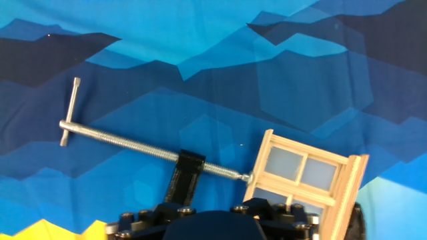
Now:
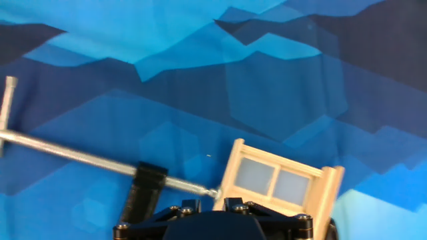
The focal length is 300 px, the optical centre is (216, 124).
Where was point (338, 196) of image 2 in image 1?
[364, 182]
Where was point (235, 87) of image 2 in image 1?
[266, 83]
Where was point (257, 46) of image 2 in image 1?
[286, 45]
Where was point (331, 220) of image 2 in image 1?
[357, 204]
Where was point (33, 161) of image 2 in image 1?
[93, 148]
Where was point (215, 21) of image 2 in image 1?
[247, 25]
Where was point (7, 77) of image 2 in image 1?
[74, 78]
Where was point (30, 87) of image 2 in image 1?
[91, 85]
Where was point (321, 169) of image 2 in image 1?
[347, 157]
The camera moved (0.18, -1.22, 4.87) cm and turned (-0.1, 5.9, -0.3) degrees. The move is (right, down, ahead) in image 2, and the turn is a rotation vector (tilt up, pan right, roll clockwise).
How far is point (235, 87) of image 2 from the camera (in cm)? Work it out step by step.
Match in image 1: (266, 83)
Lens distortion: small
With the camera's turn undone = (266, 83) rotated by (0.1, -5.9, 0.3) degrees = (235, 83)
Parallax in y = 83 − 87 = -4 px, too small to triangulate
Depth ≈ 40.3 cm
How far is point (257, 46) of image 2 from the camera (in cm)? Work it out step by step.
Match in image 1: (286, 45)
Lens distortion: small
With the camera's turn undone = (286, 45) rotated by (0.1, -5.9, 0.3) degrees = (255, 46)
Parallax in x = 255 − 257 = -2 px, too small to triangulate
Depth ≈ 40.6 cm
